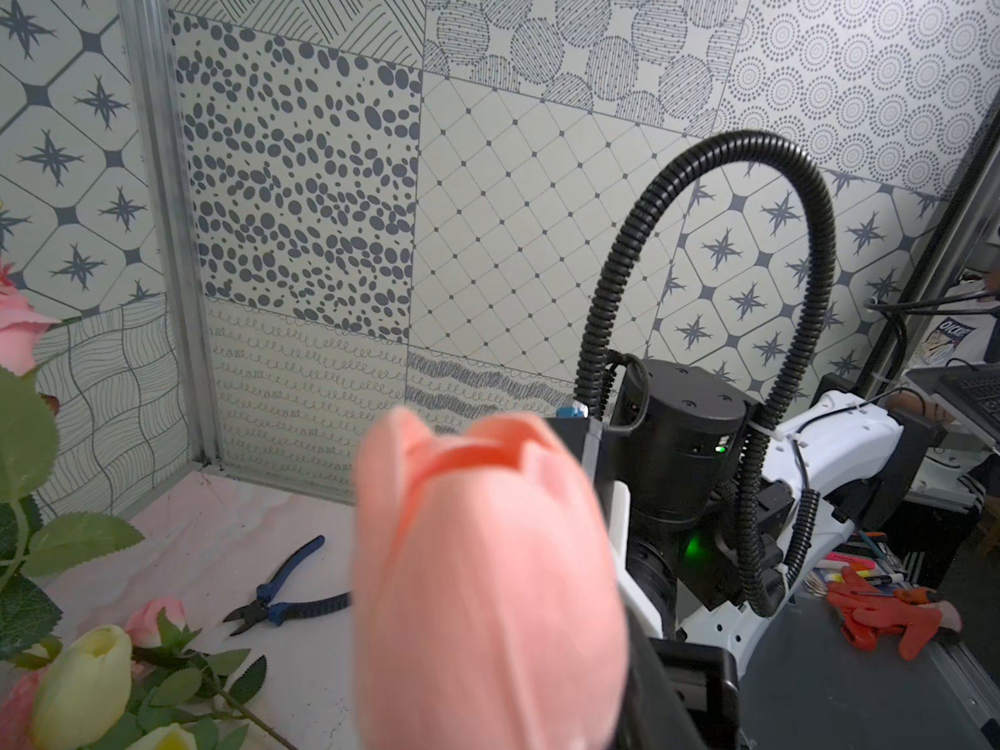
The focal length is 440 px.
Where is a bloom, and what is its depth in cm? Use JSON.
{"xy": [86, 685], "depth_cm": 19.8}
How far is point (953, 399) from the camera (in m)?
0.572
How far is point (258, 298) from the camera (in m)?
0.671
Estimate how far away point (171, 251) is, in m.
0.628
